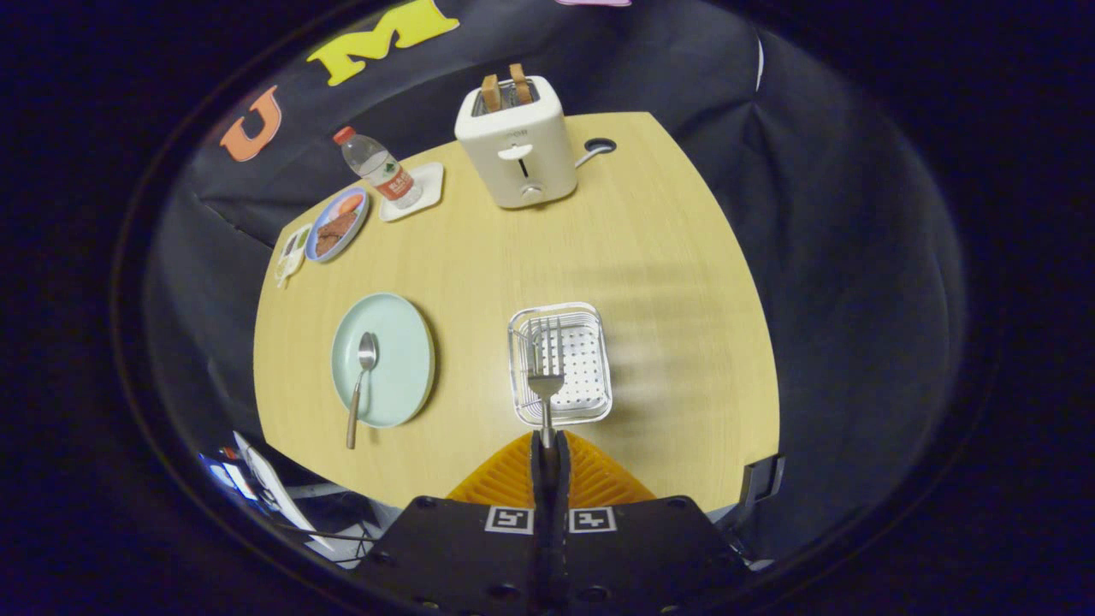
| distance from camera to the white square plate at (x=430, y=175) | 43.0 centimetres. |
